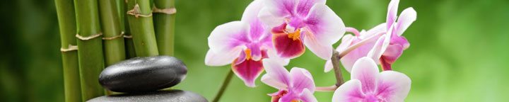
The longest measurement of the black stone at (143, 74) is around 0.067 metres.
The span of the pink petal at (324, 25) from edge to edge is 0.030 metres.
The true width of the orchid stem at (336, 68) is 0.005 metres.
